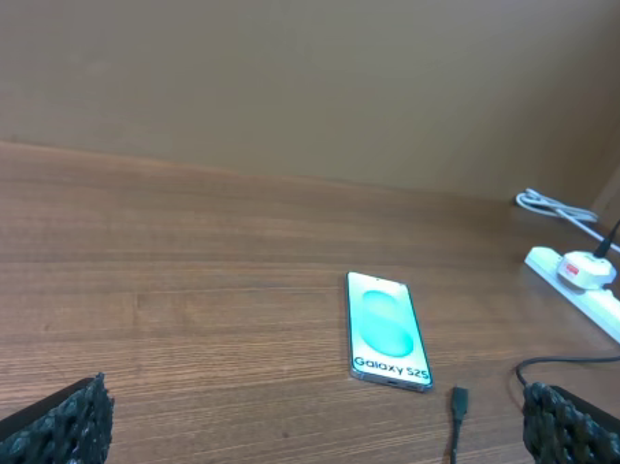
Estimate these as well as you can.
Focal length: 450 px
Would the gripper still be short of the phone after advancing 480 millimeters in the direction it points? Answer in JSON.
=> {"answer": false}
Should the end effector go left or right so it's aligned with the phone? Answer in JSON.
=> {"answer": "right"}
